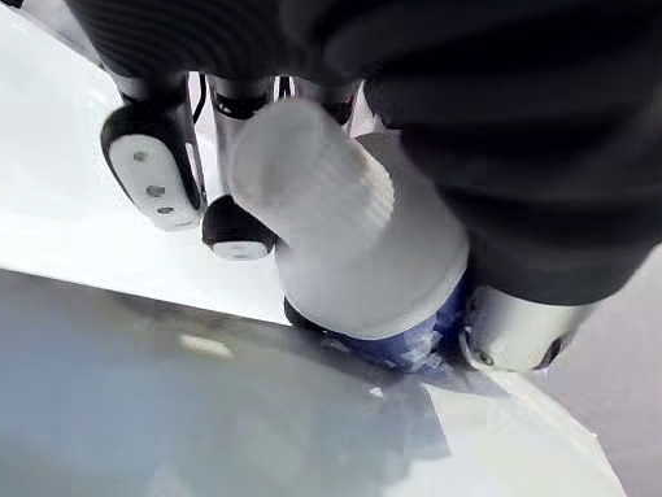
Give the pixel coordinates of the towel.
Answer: Not in this picture
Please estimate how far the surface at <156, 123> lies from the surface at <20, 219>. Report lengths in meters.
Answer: 0.233 m
